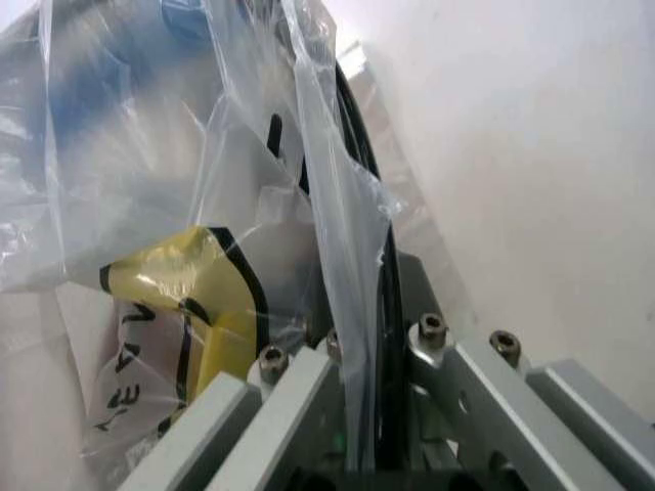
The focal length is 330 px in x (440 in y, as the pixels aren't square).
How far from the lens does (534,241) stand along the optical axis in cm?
36.1

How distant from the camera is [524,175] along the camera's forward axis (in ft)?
1.143

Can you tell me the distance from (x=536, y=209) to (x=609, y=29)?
0.451 feet

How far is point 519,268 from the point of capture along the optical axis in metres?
0.369

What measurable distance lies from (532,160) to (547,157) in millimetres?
14

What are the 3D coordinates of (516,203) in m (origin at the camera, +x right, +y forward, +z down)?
(0.206, 0.355, -0.036)

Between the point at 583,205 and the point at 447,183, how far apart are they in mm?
141

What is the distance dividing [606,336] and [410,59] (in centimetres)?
31.8

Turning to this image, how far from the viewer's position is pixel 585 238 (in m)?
0.353

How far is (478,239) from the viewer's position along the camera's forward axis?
0.368m

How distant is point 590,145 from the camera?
0.334 metres

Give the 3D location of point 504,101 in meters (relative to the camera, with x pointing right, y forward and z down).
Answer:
(0.183, 0.337, -0.112)

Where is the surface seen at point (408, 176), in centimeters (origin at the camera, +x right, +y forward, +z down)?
(9.1, 35.8, -5.8)

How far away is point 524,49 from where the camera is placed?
0.325 metres

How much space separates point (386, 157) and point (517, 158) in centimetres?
13.7

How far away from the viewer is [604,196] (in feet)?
1.122

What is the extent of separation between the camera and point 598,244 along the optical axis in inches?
13.87

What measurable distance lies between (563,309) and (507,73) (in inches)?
8.13
